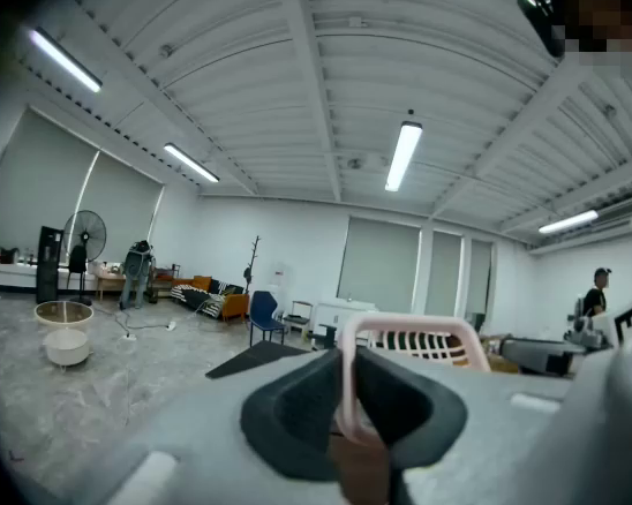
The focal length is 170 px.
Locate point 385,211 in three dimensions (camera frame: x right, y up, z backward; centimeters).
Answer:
(143.0, 87.2, -340.1)

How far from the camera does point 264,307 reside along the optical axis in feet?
8.068

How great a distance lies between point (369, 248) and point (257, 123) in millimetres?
2808

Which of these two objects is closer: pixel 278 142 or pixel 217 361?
pixel 217 361

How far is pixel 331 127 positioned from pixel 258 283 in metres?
3.076

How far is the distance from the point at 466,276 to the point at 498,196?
5.627 ft

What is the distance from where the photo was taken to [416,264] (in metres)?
3.153

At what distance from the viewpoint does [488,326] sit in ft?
7.957

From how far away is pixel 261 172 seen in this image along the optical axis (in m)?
3.155

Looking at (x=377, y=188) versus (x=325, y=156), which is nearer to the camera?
(x=325, y=156)

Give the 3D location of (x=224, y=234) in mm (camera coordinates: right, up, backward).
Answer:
(-2175, 435, -4000)

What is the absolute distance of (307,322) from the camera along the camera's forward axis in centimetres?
269.5

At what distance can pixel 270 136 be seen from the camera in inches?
84.99

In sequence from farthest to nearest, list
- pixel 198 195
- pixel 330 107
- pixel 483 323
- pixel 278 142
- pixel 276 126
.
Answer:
1. pixel 198 195
2. pixel 483 323
3. pixel 278 142
4. pixel 276 126
5. pixel 330 107

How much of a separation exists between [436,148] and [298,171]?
215.1 centimetres

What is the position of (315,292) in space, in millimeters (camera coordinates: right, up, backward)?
(-19, -778, -3366)

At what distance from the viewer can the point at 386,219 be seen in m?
3.376

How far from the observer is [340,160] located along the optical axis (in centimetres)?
240.9

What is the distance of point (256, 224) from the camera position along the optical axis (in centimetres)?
388.1

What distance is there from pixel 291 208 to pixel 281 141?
167.3 cm

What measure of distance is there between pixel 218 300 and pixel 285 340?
1450 mm

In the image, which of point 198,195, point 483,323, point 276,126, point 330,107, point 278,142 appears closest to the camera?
point 330,107
